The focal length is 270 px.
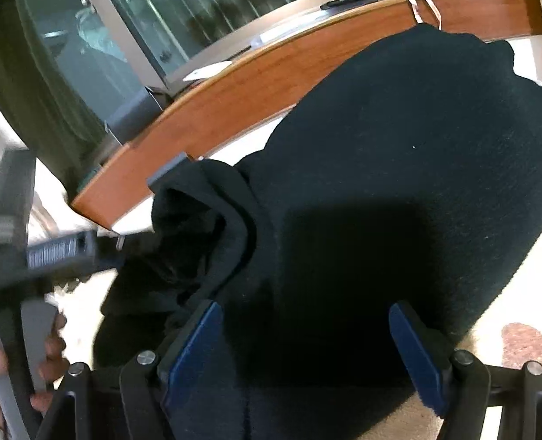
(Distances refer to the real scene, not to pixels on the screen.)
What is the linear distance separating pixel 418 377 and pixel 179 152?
0.492m

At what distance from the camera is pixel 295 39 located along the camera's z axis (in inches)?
13.53

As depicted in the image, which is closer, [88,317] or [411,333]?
[411,333]

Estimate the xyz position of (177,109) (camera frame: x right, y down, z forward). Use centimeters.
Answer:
(-16.7, -19.0, 41.6)

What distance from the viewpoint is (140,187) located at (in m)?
0.515

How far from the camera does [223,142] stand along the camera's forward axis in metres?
0.461

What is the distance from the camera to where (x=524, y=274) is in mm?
98

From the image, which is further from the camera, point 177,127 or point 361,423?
point 177,127

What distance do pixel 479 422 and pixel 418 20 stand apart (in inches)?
19.43

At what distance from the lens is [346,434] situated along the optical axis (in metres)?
0.097

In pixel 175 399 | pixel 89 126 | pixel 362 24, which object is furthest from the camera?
pixel 89 126

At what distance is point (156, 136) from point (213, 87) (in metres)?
0.140

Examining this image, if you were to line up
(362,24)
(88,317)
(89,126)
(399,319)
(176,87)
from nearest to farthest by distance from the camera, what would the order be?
1. (399,319)
2. (362,24)
3. (88,317)
4. (176,87)
5. (89,126)

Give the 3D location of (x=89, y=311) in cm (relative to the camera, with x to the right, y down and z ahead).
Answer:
(-36.5, 17.3, 41.5)

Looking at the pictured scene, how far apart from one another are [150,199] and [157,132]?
157 millimetres

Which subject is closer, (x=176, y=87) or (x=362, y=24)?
(x=362, y=24)

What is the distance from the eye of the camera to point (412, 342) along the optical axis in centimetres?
7.8

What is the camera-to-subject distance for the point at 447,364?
0.191ft

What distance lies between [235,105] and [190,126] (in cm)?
8.9

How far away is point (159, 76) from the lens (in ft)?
1.505

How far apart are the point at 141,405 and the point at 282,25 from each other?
51.8cm

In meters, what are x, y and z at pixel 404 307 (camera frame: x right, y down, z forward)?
(0.053, 0.036, 0.094)

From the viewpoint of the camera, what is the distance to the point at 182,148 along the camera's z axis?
463 millimetres
